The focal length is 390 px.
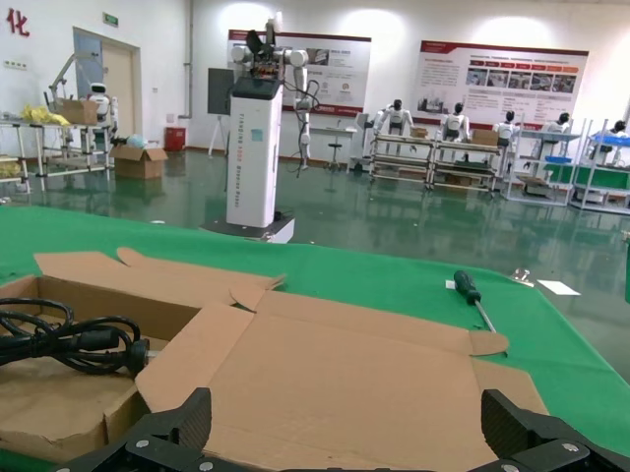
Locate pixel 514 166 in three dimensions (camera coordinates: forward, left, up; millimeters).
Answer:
(5572, -2866, 1044)

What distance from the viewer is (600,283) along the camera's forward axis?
115.47 inches

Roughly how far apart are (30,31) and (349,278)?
591.3 centimetres

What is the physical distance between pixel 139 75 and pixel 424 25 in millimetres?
4483

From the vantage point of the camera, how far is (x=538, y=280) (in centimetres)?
288.1

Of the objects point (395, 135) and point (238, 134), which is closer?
point (238, 134)

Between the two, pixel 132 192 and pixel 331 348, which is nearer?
pixel 331 348

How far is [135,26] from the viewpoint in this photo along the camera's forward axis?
5820mm

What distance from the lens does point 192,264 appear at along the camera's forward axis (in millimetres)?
679

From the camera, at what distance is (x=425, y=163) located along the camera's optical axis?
19.229 feet

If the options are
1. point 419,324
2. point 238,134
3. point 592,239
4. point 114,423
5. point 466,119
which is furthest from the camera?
point 466,119

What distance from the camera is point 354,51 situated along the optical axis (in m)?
6.01

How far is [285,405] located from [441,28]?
666.5 centimetres

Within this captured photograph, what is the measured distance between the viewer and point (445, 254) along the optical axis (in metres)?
3.24

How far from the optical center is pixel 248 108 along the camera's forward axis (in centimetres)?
241.5

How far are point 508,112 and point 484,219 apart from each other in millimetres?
2450

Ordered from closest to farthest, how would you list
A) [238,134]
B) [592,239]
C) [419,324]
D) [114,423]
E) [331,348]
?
[114,423] < [331,348] < [419,324] < [238,134] < [592,239]

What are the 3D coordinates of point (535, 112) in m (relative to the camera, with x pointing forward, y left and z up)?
(5.800, -3.322, 1.913)

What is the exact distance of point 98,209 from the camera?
3.61m

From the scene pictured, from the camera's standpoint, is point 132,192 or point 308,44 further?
point 308,44

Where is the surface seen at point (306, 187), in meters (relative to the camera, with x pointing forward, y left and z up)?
(5.090, 0.139, 0.672)

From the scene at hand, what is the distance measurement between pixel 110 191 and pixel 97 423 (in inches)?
179.10

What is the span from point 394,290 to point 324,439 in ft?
1.32
